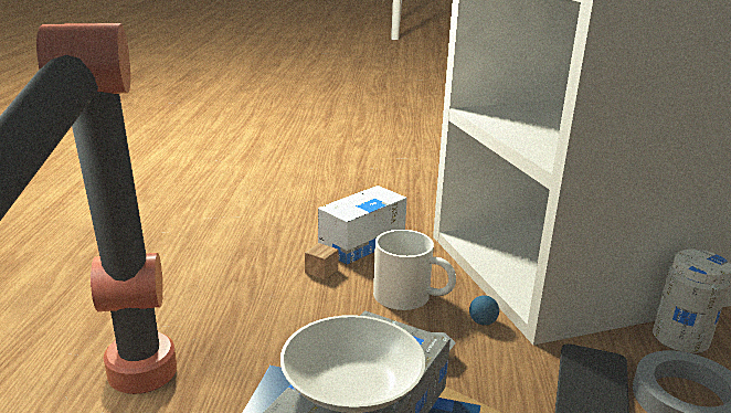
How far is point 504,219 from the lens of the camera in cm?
106.9

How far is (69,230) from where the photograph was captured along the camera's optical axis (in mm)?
1047

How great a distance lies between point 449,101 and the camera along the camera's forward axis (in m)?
0.948

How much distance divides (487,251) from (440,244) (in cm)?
8.3

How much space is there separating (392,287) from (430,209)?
1.052 feet

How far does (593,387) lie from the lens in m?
0.732

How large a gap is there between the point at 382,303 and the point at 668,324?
0.347 metres

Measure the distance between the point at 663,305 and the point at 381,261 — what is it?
1.125ft

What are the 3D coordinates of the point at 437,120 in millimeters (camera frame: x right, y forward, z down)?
(173, 1605, -205)

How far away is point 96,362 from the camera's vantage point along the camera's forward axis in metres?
0.753

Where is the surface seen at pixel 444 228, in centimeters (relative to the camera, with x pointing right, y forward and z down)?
(12.3, 103.7, 3.4)

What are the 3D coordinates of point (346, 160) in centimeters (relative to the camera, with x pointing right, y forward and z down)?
(-3.9, 135.4, -9.3)

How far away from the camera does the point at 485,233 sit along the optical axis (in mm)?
1037

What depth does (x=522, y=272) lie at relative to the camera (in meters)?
0.933

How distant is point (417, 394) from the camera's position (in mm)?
603

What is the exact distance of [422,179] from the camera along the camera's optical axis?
1.274m
